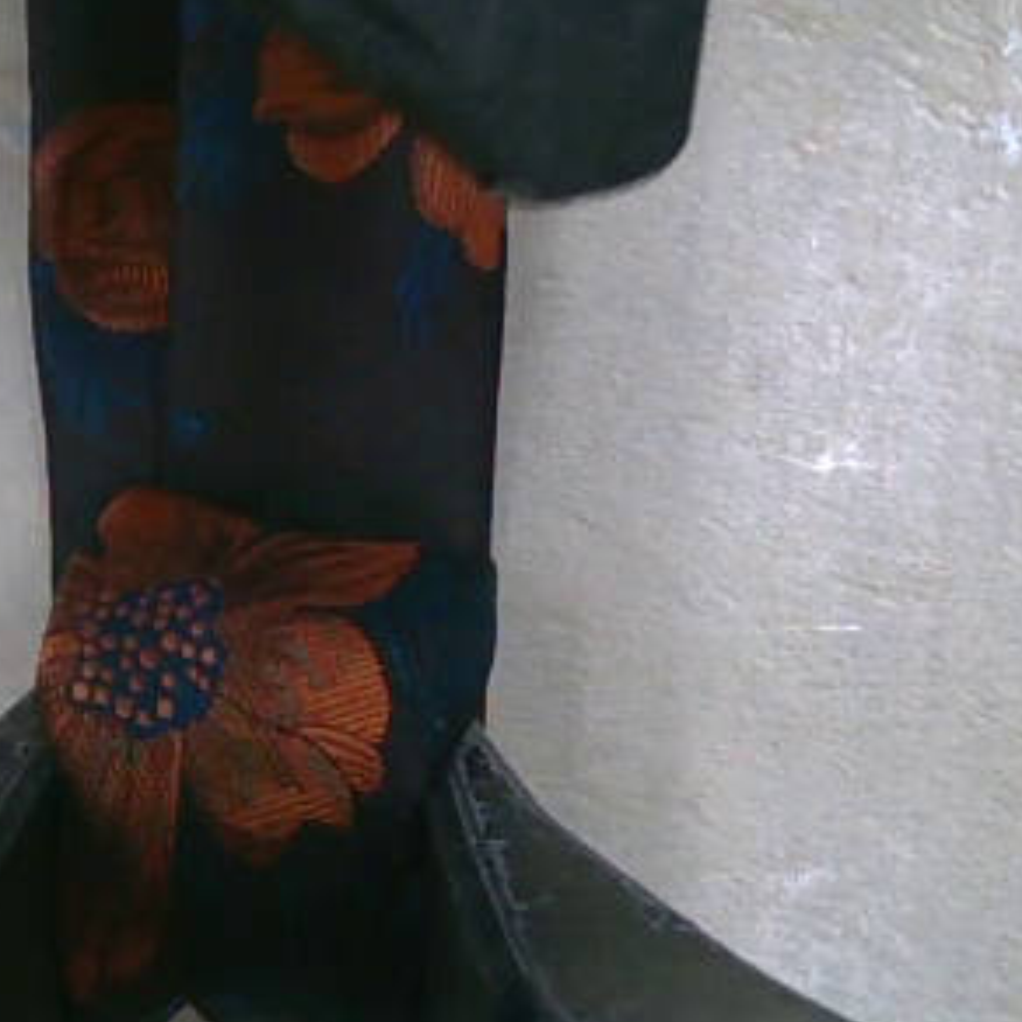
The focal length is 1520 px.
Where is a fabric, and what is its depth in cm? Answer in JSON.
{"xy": [260, 232], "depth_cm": 14.3}
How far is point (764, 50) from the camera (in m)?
0.159
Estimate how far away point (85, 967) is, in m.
0.095
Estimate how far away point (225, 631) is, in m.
0.126
